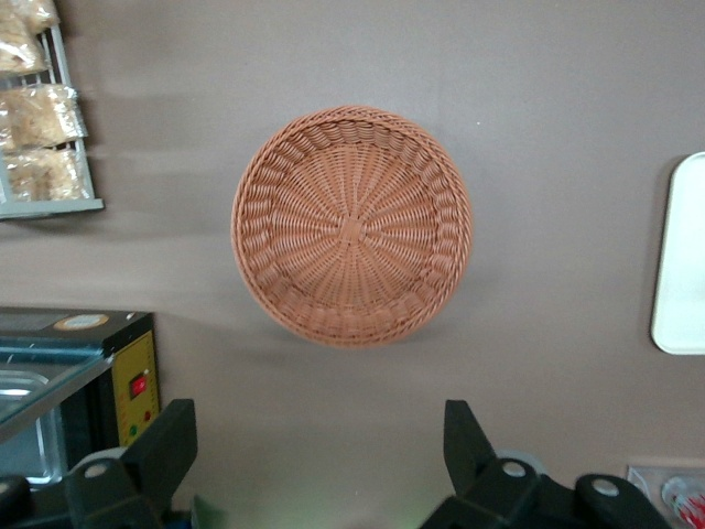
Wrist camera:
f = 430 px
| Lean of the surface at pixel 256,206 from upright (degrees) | 38 degrees |
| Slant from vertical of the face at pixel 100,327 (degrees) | 2 degrees |
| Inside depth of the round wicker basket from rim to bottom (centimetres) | 4cm |
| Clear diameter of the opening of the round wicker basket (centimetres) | 27cm |
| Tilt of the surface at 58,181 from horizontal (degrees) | 12 degrees |
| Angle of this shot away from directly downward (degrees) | 11 degrees |
